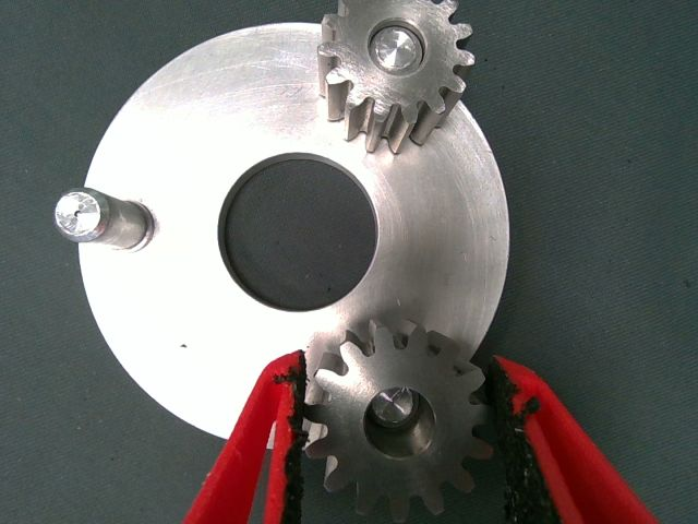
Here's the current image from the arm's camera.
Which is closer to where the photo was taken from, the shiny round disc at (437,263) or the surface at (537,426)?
the surface at (537,426)
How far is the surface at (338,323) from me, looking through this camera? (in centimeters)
approx. 13.3 cm
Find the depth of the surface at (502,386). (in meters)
approx. 0.085 m
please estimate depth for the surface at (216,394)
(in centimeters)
approx. 13.1 cm
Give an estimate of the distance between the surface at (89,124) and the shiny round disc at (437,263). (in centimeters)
approx. 12.1 cm
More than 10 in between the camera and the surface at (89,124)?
no
